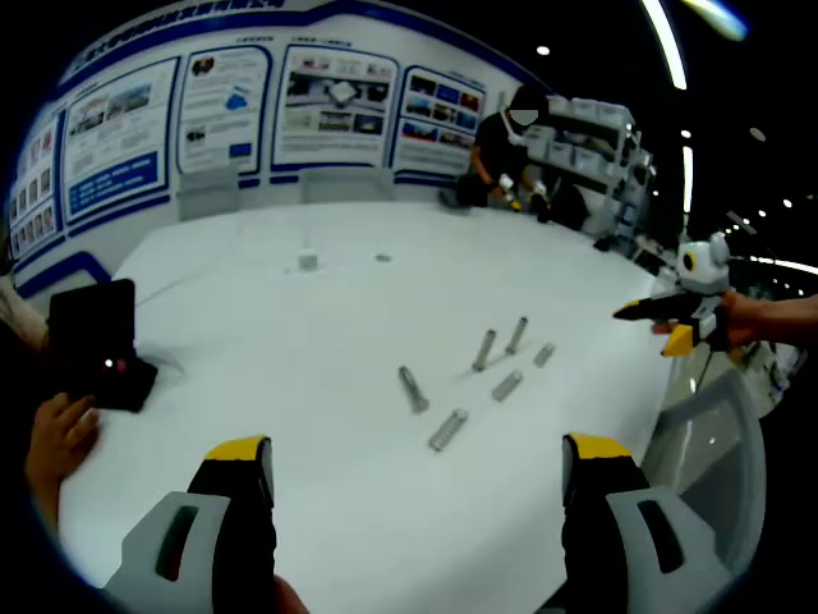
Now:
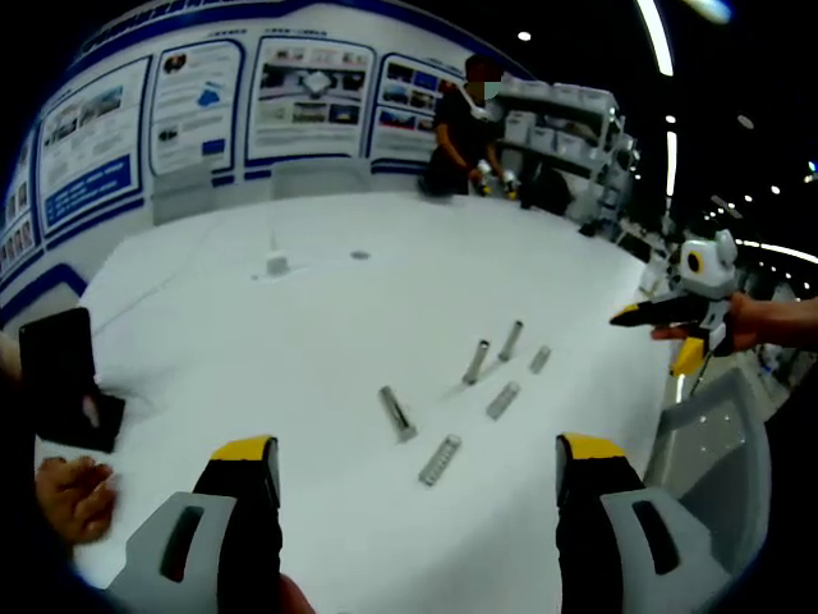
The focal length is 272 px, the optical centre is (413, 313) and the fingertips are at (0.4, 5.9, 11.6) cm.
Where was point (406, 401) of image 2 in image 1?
[421, 379]
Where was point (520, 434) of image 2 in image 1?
[524, 418]
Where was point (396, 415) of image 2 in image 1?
[411, 390]
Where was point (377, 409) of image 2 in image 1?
[394, 384]
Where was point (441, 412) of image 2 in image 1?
[451, 391]
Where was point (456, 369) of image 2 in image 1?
[467, 357]
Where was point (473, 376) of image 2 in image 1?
[481, 364]
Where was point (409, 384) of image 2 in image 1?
[423, 366]
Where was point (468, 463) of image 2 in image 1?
[473, 436]
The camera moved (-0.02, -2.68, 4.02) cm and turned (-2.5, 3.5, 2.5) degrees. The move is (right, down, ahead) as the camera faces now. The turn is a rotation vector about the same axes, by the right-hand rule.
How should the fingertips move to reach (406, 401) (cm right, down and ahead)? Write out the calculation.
Match in image 1: (421, 379)
Lens distortion: small
With the camera's turn undone = (421, 379) rotated by (2.5, -3.5, -2.5) degrees = (407, 366)
Parallax in y = 366 - 401 = -35 px
Pixels from centre = 366 - 313 = 53 px
Depth = (focal length * move down - pixels from centre * move ahead) / parallax = (272 * (-2.68) - 53 * 4.02) / (-35) = (-728.96 - 213.06) / (-35) = -942.02 / (-35) = 26.9 cm
Right of the camera ≈ -0.6 cm
Down from the camera ≈ 9.0 cm
Offset = (right, down, depth) - fingertips = (-0.6, 9.0, 26.9) - (0.4, 5.9, 11.6) = (-1.0, 3.1, 15.3) cm
Would the fingertips close on that exact spot? no
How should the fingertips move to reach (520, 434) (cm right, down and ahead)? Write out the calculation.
Match in image 1: (524, 418)
Lens distortion: too large to triangulate
Depth by eye ≈ 24.8 cm
Right of the camera ≈ 11.3 cm
Down from the camera ≈ 12.6 cm
Offset = (right, down, depth) - fingertips = (11.3, 12.6, 24.8) - (0.4, 5.9, 11.6) = (10.9, 6.7, 13.2) cm
Would the fingertips close on that exact spot? no
